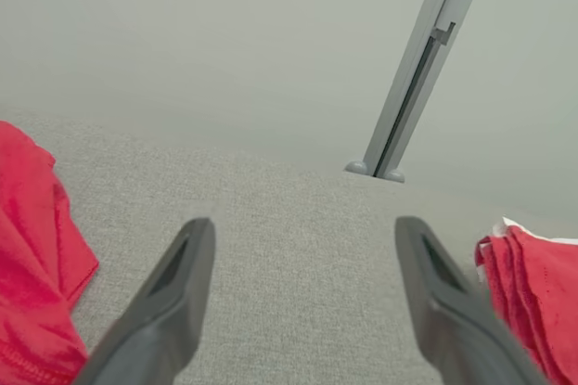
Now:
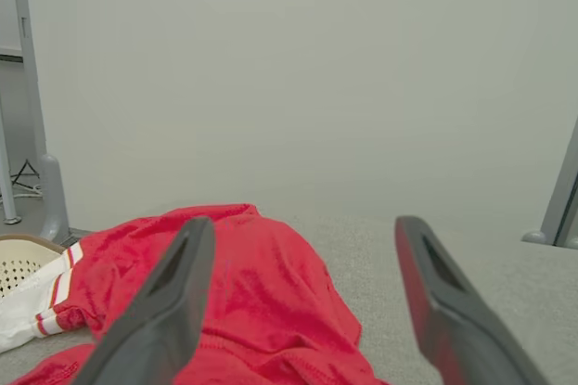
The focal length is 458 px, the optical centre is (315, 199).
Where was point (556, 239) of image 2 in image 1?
[376, 170]
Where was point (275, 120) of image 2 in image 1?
[72, 8]
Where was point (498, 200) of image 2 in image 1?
[326, 127]
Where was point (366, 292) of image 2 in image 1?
[124, 220]
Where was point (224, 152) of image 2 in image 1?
[6, 43]
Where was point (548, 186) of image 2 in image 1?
[374, 116]
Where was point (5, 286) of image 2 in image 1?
out of view
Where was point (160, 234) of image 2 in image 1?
out of view
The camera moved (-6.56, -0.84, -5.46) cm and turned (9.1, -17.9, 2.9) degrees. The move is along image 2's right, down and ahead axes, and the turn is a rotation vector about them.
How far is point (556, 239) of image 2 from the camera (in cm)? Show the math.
In image 1: (376, 170)
Lens distortion: small
Corrected for the turn = (376, 170) rotated by (-9.1, 17.9, -2.9) degrees = (534, 237)
Parallax in x = 534 - 556 = -22 px
Pixels from centre = 534 - 315 = 219 px
Depth = (focal length × move right - pixels from centre × move ahead) / parallax = (458 × (-6.56) - 219 × (-5.46)) / (-22) = (-3004.48 - (-1195.74)) / (-22) = -1808.74 / (-22) = 82.2 cm
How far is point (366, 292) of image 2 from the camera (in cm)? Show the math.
In image 1: (124, 220)
Lens distortion: small
Corrected for the turn = (124, 220) rotated by (-9.1, 17.9, -2.9) degrees = (278, 296)
Parallax in x = 278 - 366 = -88 px
Pixels from centre = 278 - 315 = -37 px
Depth = (focal length × move right - pixels from centre × move ahead) / parallax = (458 × (-6.56) - (-37) × (-5.46)) / (-88) = (-3004.48 - 202.02) / (-88) = -3206.5 / (-88) = 36.4 cm
